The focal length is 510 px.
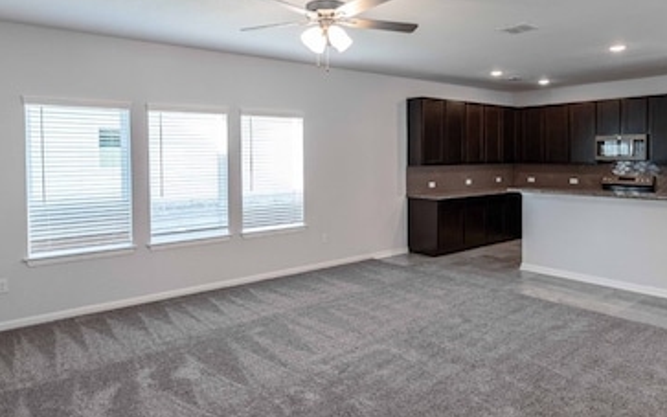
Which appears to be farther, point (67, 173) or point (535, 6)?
point (67, 173)

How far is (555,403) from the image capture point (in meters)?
3.08

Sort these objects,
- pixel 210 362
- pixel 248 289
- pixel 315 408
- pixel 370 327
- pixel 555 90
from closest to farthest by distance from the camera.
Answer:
pixel 315 408
pixel 210 362
pixel 370 327
pixel 248 289
pixel 555 90

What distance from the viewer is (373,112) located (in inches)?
284

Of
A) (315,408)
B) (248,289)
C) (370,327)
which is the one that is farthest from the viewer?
(248,289)

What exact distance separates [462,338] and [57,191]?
12.4 ft

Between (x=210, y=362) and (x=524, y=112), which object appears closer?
(x=210, y=362)

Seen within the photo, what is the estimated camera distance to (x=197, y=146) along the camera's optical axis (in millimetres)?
5580

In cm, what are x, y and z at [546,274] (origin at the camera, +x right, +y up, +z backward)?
(260, -79, -619)

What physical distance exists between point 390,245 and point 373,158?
132 centimetres

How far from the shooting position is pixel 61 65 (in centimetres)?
465

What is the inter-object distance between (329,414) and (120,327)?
238cm

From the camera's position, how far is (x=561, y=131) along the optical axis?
27.8ft

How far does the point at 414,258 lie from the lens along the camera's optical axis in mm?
7327

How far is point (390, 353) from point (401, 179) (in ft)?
13.7

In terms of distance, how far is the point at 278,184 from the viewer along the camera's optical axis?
20.6 ft

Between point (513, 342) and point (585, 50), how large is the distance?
137 inches

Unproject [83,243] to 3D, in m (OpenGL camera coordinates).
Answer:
(-2.35, -0.32, -4.91)

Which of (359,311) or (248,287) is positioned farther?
(248,287)

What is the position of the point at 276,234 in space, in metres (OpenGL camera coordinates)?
(-0.68, -0.30, -6.27)

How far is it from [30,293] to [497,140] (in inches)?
282

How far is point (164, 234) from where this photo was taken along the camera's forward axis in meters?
5.41

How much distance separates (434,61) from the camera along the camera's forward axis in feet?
20.7
